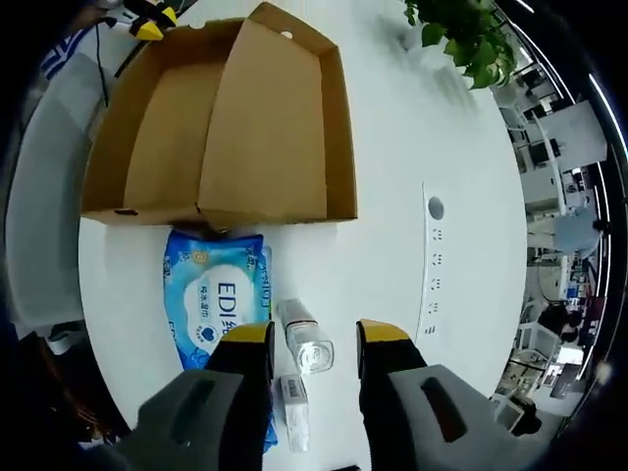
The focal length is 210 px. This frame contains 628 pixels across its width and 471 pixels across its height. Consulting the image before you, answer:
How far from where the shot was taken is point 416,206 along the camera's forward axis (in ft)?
0.973

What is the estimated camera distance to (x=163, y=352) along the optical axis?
7.36 inches

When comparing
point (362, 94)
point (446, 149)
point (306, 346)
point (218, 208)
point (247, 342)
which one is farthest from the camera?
point (446, 149)

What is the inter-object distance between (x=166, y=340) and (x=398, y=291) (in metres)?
0.334

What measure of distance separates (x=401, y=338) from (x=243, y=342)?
0.074 meters

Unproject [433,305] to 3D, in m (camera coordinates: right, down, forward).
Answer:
(0.200, 0.126, 0.294)

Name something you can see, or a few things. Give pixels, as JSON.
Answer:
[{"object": "small clear bottle", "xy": [306, 339]}]

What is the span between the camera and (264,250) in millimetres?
202

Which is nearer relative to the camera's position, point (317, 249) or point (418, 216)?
point (317, 249)

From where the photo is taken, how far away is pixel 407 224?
28.9 centimetres

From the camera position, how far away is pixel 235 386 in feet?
0.161

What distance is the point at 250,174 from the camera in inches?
7.00

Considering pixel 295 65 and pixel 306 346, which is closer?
pixel 306 346

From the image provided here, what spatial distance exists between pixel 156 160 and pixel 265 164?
0.542 ft

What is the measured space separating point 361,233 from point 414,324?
0.585 ft

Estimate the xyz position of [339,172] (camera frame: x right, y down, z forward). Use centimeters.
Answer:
(2.8, -7.0, 23.6)

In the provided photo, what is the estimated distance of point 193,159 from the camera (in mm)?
217

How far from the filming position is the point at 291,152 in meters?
0.214
